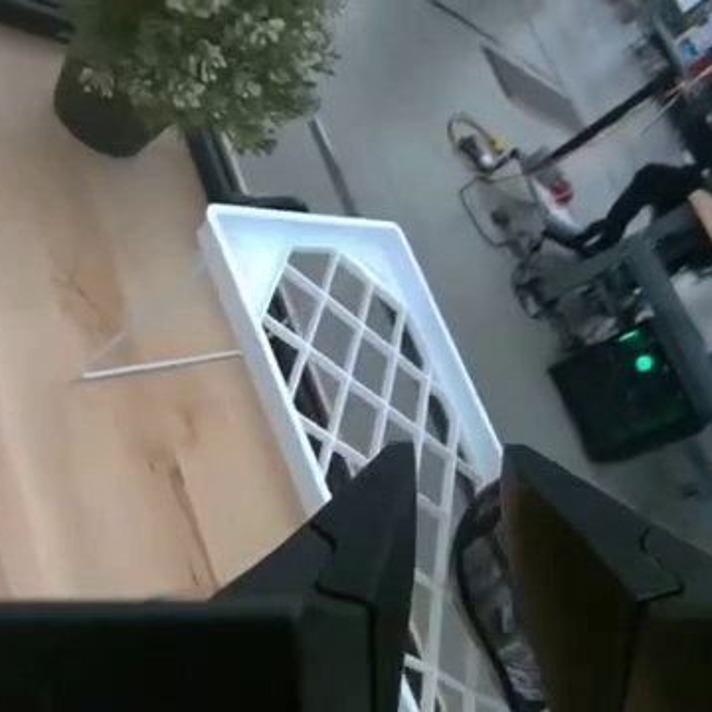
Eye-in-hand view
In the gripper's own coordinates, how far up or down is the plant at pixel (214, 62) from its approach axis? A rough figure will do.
3 in up
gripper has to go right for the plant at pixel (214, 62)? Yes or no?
No
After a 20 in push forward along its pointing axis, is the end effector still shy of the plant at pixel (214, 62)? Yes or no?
No
